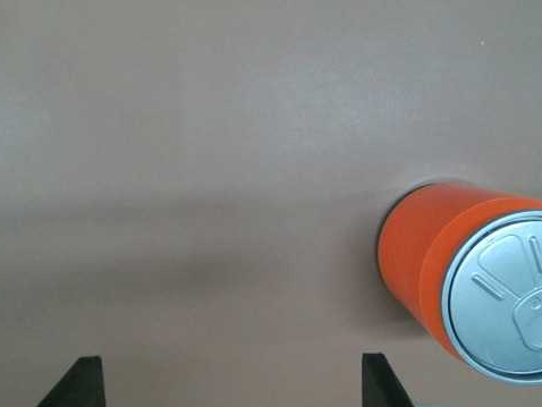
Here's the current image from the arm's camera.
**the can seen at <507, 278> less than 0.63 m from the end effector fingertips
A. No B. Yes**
B

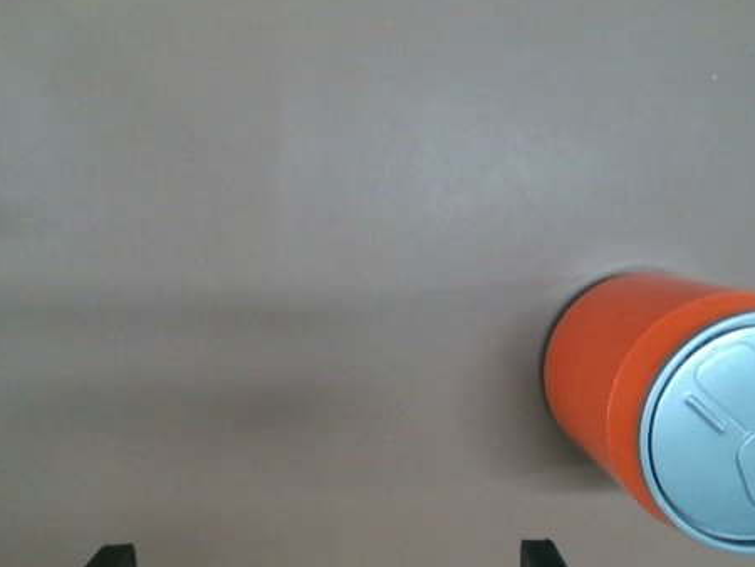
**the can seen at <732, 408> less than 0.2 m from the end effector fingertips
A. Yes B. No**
B

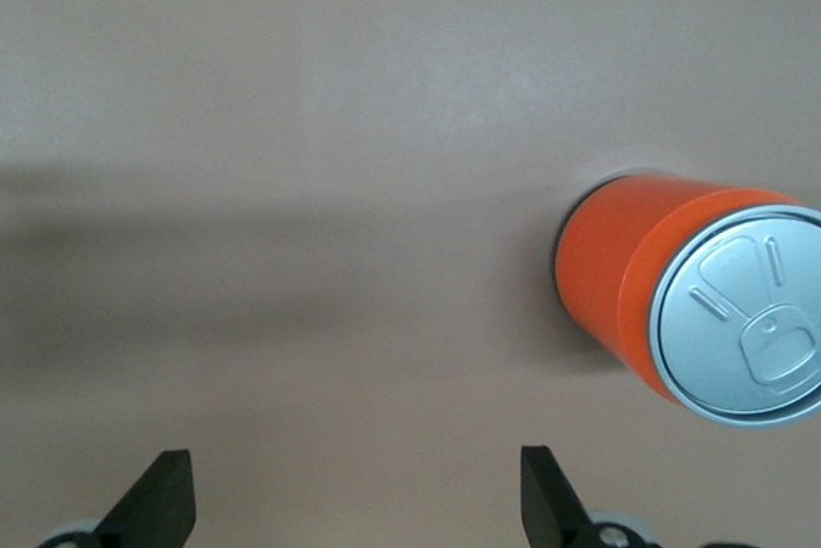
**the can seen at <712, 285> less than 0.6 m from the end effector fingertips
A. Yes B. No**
A

